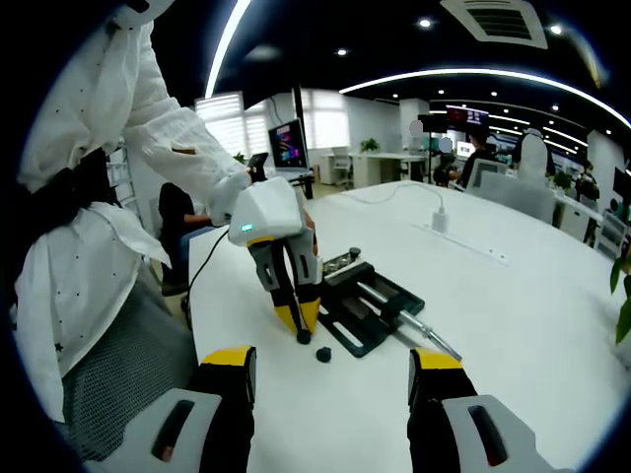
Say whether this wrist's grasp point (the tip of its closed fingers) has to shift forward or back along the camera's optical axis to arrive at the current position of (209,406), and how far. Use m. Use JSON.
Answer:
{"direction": "back", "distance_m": 0.076}

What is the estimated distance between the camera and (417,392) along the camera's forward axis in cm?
6.9

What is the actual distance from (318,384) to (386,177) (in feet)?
13.955

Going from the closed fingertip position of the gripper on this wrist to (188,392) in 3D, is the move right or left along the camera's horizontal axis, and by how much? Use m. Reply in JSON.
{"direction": "left", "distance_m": 0.055}

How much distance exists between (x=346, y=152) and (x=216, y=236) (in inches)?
162.62

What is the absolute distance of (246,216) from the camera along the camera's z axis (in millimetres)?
189

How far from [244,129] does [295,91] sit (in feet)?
12.491

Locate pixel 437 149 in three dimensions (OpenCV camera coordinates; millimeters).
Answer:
(2066, -1855, 3108)

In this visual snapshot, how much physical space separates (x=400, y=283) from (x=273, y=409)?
276 mm

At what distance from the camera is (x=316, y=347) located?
0.800 ft

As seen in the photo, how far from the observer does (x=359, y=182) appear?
3897mm

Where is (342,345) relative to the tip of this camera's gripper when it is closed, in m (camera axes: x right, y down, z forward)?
(0.019, 0.057, 0.119)

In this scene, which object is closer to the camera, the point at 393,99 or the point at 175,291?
the point at 175,291

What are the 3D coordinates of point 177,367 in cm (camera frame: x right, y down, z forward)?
(-19.4, 15.5, 19.6)

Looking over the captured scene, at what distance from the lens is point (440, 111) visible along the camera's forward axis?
421.2 cm

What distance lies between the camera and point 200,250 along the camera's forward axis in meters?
0.520

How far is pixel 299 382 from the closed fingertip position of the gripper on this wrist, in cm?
11.8

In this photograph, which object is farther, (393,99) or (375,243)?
(393,99)

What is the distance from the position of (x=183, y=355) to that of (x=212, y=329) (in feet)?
0.211

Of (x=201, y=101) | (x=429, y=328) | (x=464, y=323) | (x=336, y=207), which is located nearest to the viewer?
(x=429, y=328)

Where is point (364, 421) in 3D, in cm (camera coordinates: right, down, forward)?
(3.9, 16.8, 15.3)

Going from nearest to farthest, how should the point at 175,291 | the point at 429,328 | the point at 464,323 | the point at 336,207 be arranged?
the point at 429,328
the point at 464,323
the point at 336,207
the point at 175,291

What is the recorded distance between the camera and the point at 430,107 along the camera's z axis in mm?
4351

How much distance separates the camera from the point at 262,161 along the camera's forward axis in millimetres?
785

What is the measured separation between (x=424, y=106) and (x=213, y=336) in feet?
20.526

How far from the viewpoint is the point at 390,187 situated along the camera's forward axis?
3.221 ft
